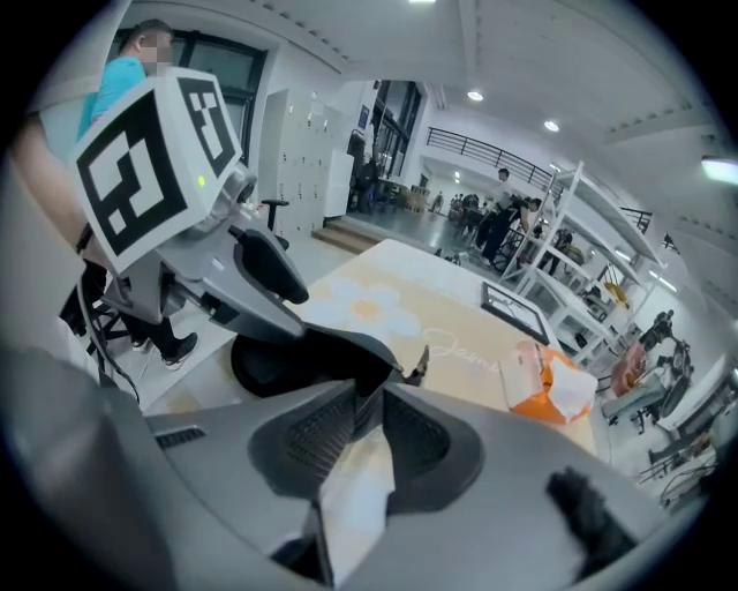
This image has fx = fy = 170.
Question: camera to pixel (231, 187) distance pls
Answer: About 8 centimetres.

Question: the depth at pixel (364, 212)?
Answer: About 321 centimetres.

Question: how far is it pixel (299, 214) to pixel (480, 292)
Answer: About 225 centimetres.

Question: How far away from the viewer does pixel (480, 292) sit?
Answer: About 43 centimetres.

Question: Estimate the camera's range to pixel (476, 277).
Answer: About 51 centimetres.

